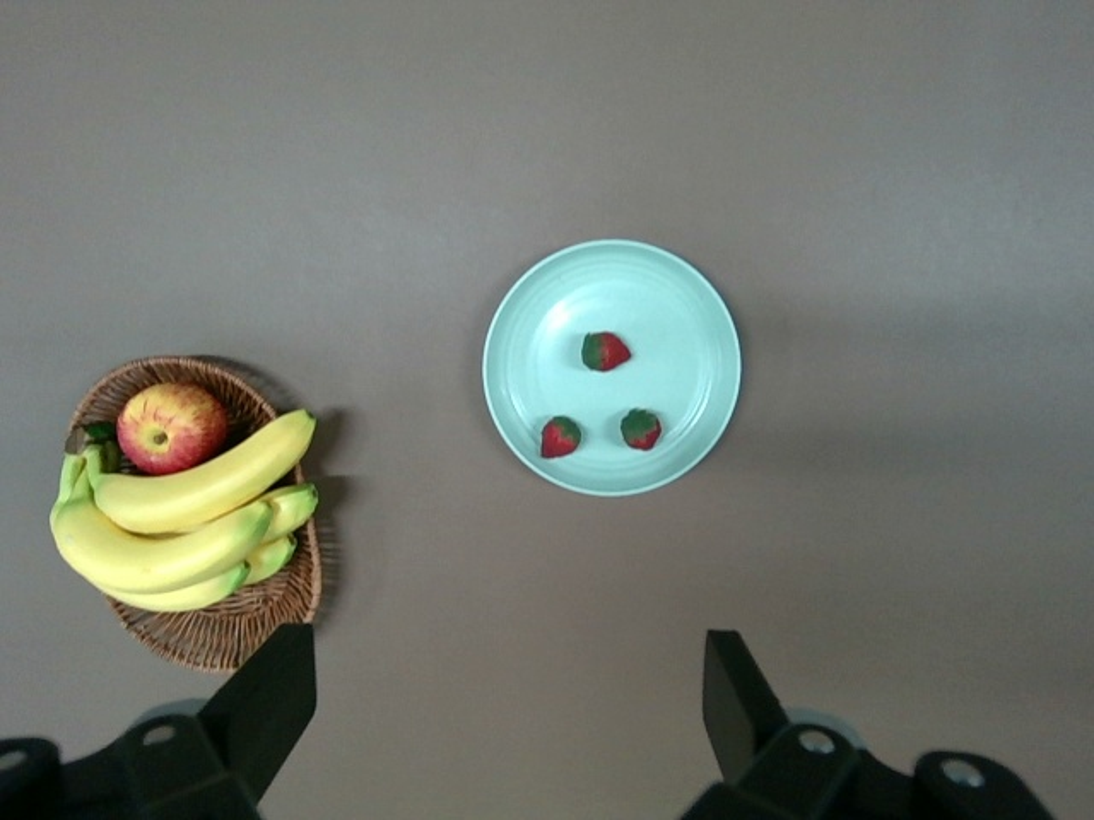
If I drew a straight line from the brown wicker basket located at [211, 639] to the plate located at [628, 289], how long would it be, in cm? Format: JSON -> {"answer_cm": 47.7}
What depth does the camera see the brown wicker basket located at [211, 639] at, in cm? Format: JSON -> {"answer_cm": 58.9}
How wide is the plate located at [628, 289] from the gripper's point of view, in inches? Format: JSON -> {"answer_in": 7.8}
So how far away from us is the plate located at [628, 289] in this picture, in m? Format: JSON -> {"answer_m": 0.515}
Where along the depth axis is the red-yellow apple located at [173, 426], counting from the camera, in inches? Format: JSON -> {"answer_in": 19.5}
